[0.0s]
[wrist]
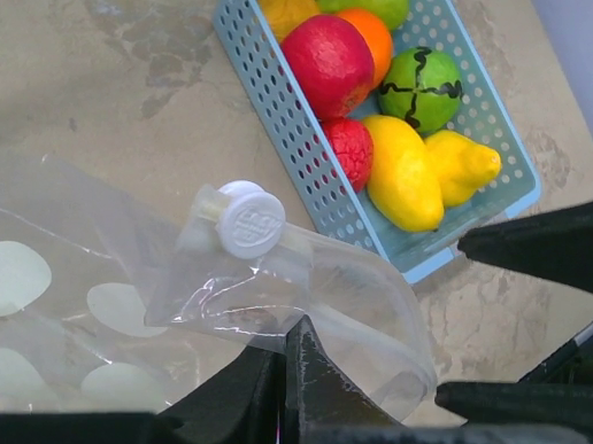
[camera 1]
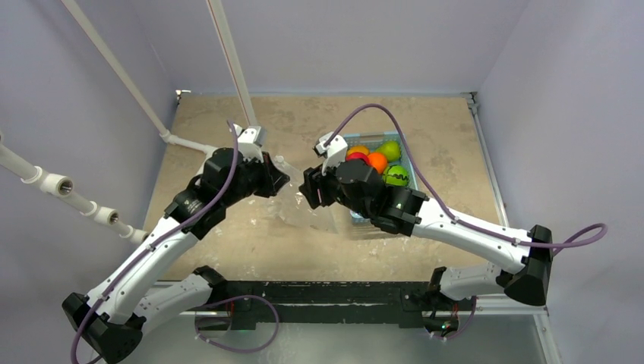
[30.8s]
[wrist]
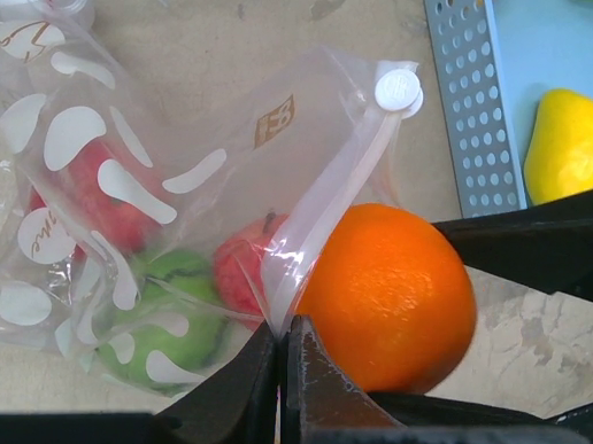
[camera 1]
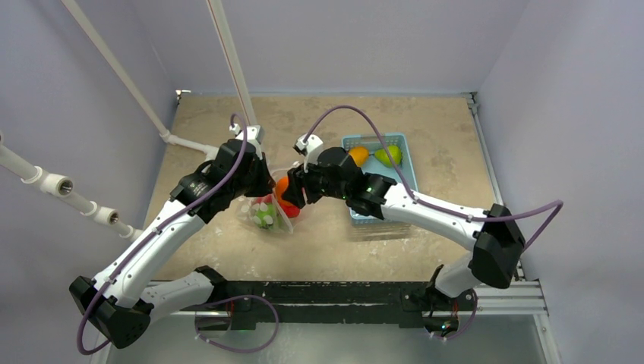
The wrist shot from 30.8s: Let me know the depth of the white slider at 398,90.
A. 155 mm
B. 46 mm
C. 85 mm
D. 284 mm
A
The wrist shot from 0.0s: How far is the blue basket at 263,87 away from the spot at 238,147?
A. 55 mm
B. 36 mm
A
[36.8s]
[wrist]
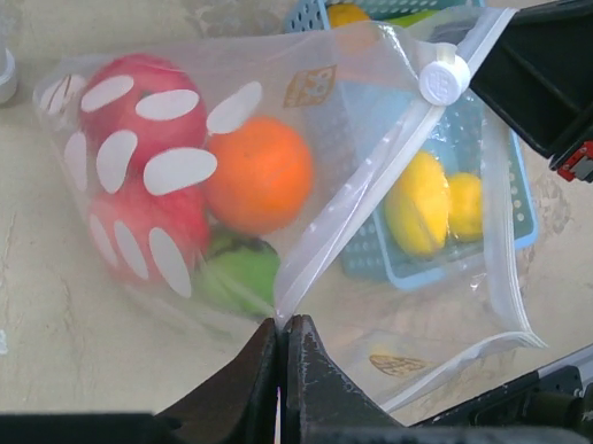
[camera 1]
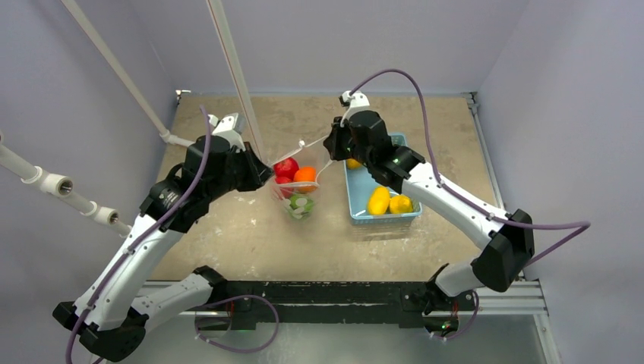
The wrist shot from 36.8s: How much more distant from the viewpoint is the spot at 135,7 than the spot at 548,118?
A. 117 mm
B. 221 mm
B
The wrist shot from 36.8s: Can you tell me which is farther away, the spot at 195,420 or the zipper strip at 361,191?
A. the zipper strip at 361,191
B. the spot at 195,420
A
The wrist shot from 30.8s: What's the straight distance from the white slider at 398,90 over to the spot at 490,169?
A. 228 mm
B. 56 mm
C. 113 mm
A
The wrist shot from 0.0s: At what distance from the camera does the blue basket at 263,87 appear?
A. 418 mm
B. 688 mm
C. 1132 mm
A
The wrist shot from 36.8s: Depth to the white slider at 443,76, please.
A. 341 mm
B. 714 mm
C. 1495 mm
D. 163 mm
D
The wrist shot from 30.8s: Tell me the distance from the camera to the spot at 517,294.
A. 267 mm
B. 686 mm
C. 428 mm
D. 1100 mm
C
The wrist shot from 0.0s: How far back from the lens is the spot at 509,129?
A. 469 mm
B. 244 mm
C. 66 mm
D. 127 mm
A
